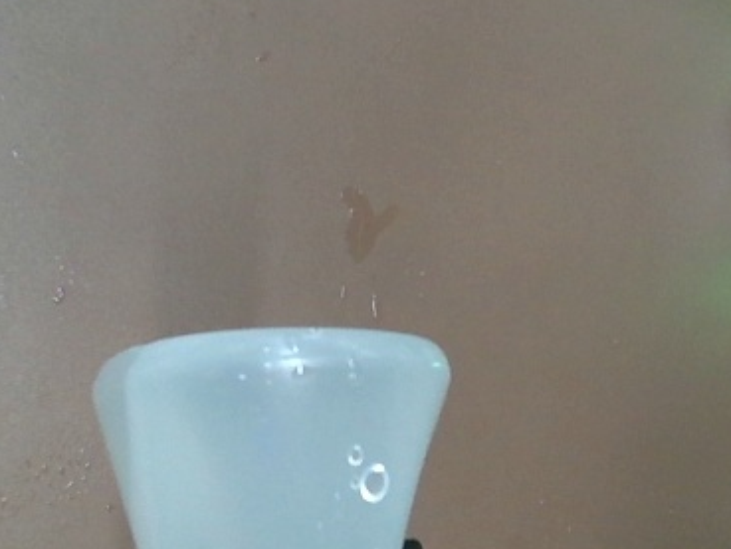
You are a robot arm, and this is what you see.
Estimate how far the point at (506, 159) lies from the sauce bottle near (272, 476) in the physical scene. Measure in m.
0.360 m
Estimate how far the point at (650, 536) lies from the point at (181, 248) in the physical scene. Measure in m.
0.302 m
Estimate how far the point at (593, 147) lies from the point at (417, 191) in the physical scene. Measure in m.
0.137 m
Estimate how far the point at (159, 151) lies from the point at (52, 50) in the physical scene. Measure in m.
0.066 m
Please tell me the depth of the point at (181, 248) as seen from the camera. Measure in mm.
353 mm
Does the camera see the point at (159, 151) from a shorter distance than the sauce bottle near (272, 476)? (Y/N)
N
